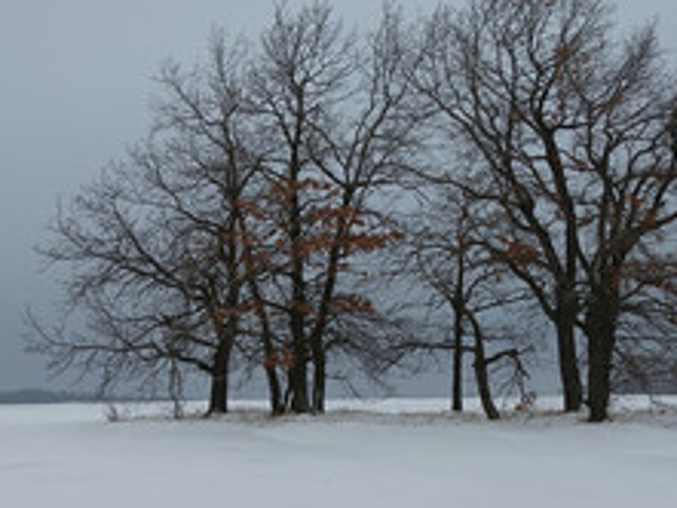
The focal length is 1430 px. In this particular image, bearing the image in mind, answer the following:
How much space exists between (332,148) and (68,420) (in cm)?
1062

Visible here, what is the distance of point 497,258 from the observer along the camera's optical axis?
96.3 feet

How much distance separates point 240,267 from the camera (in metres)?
32.1

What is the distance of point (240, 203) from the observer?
32.3m

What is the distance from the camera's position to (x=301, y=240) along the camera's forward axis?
31.4 m

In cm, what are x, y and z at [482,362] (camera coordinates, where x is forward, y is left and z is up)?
(3068, -310, -231)

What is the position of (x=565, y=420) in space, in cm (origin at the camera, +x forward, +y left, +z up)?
(2872, -455, -332)

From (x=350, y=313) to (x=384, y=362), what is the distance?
1.34m

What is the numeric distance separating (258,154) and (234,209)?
5.39 ft

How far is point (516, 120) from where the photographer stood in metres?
30.0

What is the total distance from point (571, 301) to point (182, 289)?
8922 mm

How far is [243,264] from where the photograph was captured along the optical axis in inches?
1255

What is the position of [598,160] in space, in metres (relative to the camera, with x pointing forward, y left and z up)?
(29.67, -5.43, 1.95)

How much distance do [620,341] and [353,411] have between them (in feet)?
22.7

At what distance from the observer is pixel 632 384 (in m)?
30.4

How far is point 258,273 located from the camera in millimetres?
31771

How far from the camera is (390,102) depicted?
3268 cm
